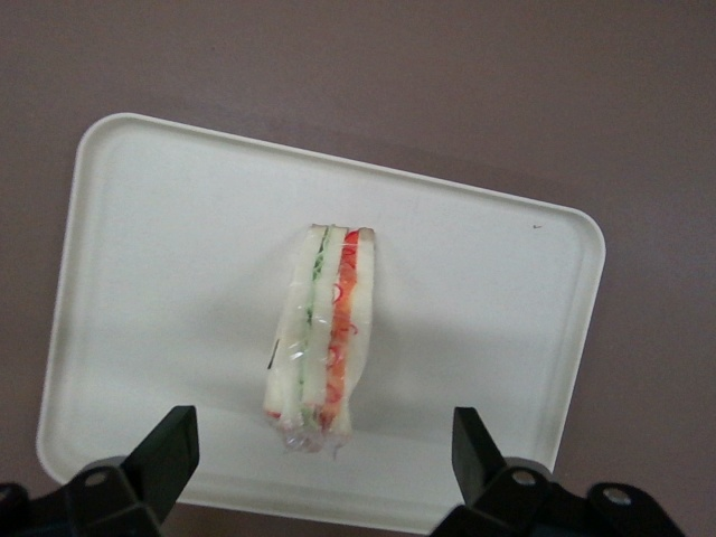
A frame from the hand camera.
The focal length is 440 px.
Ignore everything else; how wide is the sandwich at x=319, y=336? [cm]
Roughly 5.8 cm.
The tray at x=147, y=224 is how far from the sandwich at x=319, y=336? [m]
My estimate is 0.152 m.
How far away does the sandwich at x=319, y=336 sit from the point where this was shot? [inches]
The camera is 9.9 in from the sandwich at x=319, y=336.
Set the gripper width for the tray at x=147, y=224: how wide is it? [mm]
That'd be about 269 mm.
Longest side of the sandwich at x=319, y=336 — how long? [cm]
Roughly 14.6 cm at its longest.
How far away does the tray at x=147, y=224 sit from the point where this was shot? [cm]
Maybe 30.0 cm.
